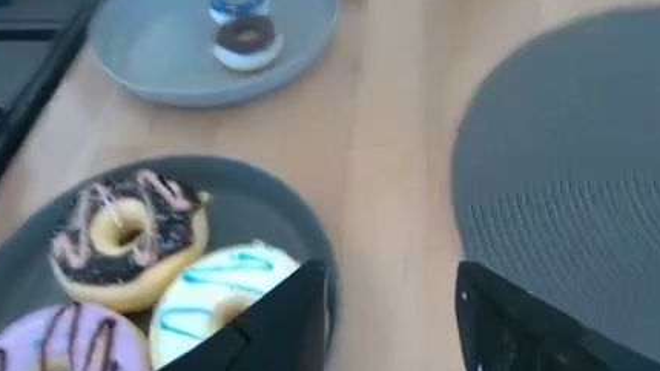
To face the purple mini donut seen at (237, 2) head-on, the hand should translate 10 cm left and 7 cm up.
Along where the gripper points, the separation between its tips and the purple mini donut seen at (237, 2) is 32 cm.
